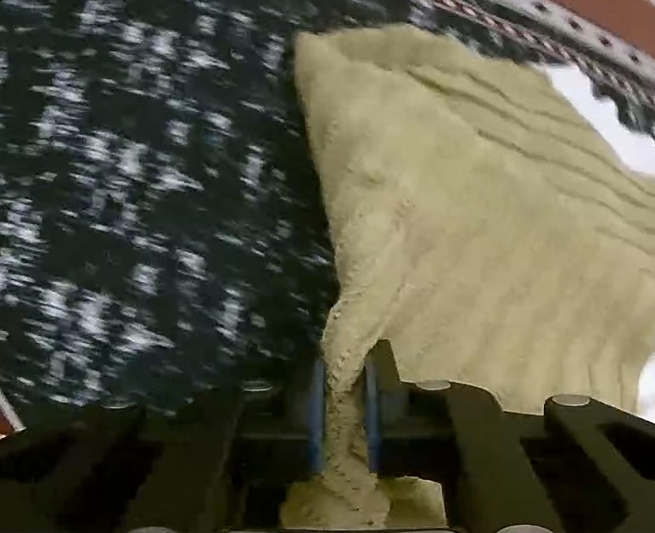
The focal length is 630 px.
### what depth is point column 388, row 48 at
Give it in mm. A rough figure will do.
225 mm

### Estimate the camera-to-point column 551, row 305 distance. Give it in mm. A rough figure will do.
196 mm

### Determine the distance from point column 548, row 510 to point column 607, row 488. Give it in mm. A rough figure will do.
9 mm

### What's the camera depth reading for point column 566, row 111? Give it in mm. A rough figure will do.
255 mm

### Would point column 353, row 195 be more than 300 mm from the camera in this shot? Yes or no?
no

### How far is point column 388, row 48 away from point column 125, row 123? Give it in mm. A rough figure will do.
100 mm

